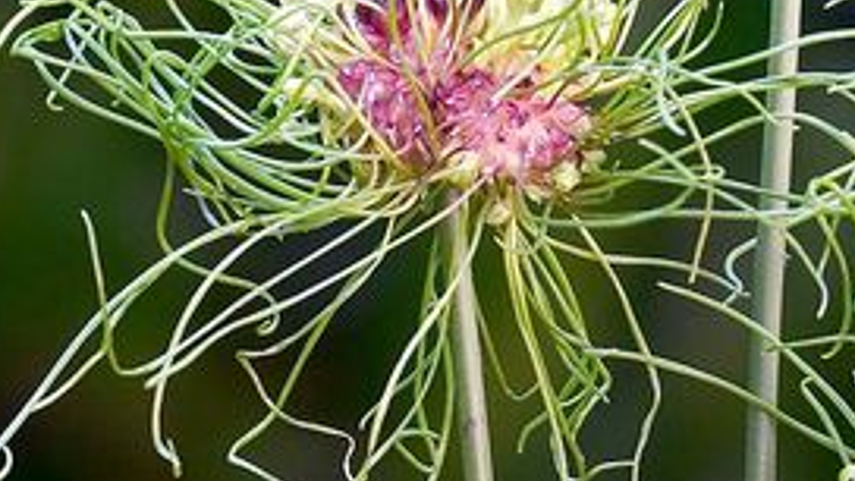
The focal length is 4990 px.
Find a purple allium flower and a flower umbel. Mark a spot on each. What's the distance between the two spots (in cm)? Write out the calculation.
Purple allium flower: pixel (463, 64), depth ≈ 38.8 cm
Flower umbel: pixel (403, 89), depth ≈ 39.0 cm
Difference across the image ≈ 0.5 cm
Depth difference = 39.0 - 38.8 = 0.2 cm
Distance = √(difference across the image² + depth difference²) = √(0.5² + 0.2²) = 0.5 cm
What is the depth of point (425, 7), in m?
0.392
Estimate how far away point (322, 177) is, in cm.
39.4
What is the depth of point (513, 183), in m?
0.387
